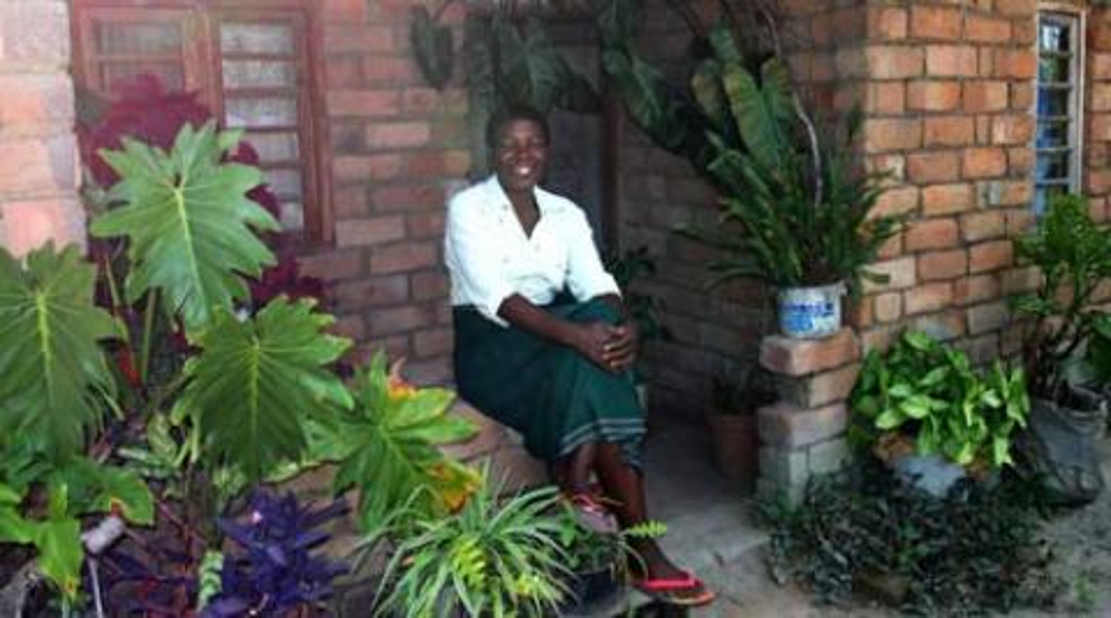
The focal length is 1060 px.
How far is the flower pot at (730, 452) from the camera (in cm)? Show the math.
Endpoints: (734, 413), (738, 483)
Real size ≈ 26.0 cm
Size in the image = √((738 - 734)² + (483 - 413)²) = 70 px
Depth = focal length · real size / size in the image = 1060 · 26.0 / 70 = 393.7 cm
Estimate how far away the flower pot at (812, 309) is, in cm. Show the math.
Endpoints: (777, 309), (842, 308)
Real size ≈ 21.8 cm
Size in the image = √((842 - 777)² + (309 - 308)²) = 65 px
Depth = focal length · real size / size in the image = 1060 · 21.8 / 65 = 355.5 cm
